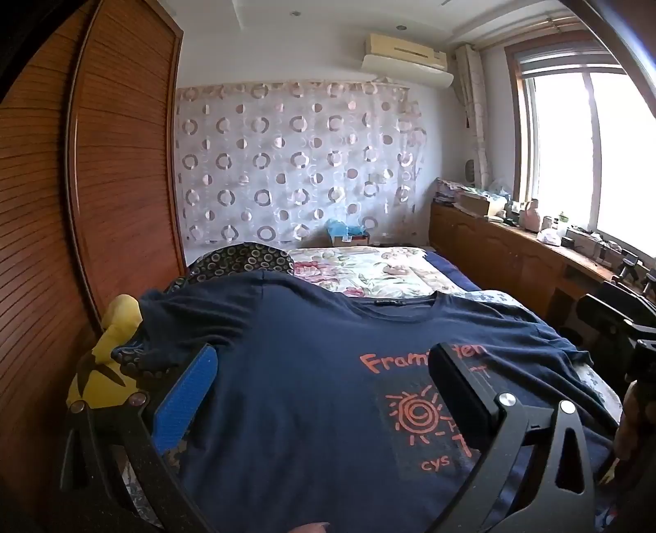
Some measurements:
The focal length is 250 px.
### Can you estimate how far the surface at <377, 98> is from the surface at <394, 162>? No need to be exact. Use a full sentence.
The surface at <394, 162> and the surface at <377, 98> sit about 2 feet from each other.

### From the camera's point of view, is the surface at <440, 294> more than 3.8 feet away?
No.

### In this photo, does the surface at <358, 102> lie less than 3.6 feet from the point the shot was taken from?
No.

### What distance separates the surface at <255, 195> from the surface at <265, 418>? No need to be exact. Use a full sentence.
The vector from the surface at <255, 195> to the surface at <265, 418> has a length of 7 feet.

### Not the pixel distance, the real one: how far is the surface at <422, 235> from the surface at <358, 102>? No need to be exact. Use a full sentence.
The distance of the surface at <422, 235> from the surface at <358, 102> is about 5 feet.

